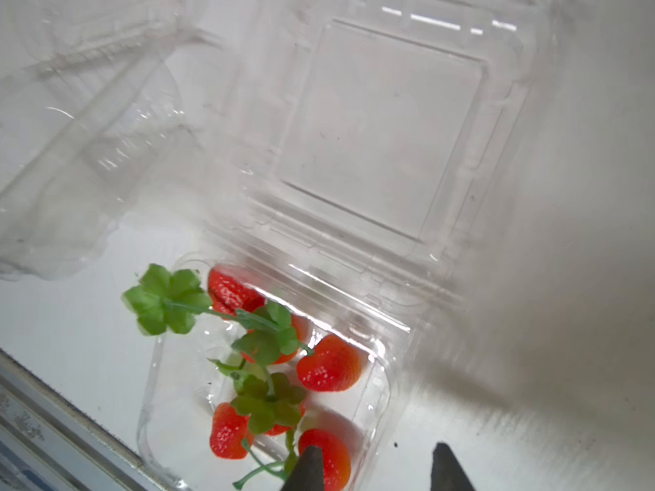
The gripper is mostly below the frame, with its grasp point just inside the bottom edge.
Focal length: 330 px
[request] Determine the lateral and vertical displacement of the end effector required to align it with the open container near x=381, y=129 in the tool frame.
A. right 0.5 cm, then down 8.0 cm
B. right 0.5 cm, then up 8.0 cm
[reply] B
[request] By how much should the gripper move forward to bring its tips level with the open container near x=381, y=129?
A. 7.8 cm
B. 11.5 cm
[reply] A
